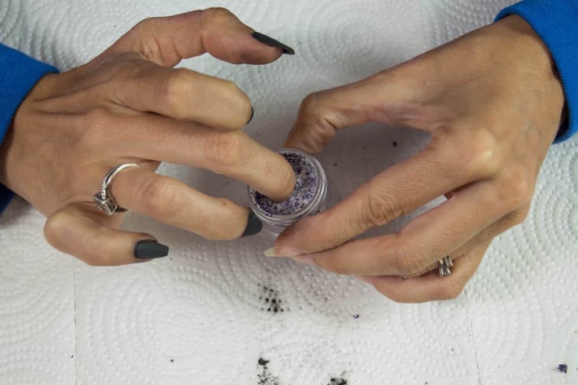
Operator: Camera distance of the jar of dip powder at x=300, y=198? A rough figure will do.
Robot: 0.27 m
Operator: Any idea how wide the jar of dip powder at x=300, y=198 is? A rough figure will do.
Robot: 0.03 m
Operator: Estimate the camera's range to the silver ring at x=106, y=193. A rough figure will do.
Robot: 0.25 m
